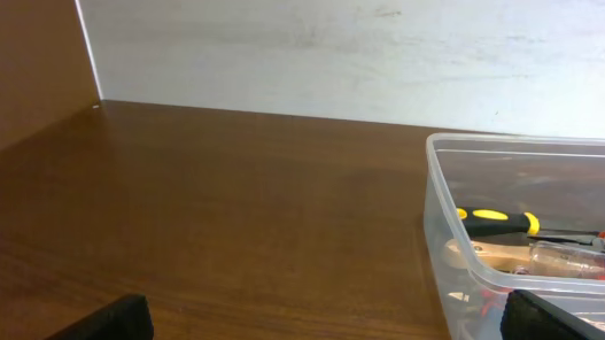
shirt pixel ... Not in this picture
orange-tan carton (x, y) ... Can't see any orange-tan carton
